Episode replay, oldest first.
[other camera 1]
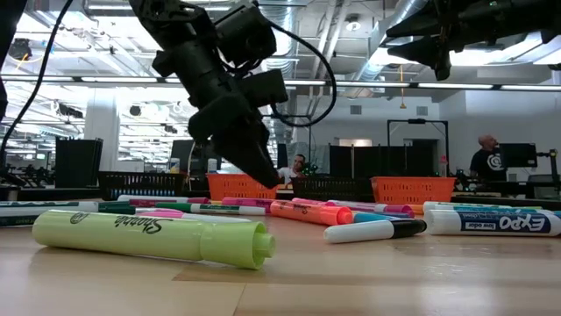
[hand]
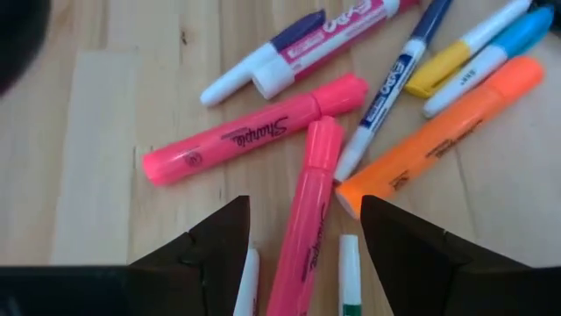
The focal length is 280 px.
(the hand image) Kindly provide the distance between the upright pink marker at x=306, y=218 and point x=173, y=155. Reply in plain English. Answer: Straight-line distance, the upright pink marker at x=306, y=218 to point x=173, y=155: 0.075 meters.
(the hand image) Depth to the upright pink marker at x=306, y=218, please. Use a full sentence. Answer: The camera is separated from the upright pink marker at x=306, y=218 by 0.133 meters.
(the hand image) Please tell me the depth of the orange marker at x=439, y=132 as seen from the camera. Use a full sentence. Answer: Relative to the camera, the orange marker at x=439, y=132 sits at a depth of 0.135 meters.
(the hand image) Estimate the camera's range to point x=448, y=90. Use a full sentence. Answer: The distance between the camera and point x=448, y=90 comes out to 0.147 meters.
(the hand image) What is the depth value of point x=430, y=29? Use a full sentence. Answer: In camera coordinates, point x=430, y=29 has a depth of 0.157 meters.
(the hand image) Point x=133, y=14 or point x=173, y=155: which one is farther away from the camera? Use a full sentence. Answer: Of point x=133, y=14 and point x=173, y=155, the more remote from the camera is point x=133, y=14.
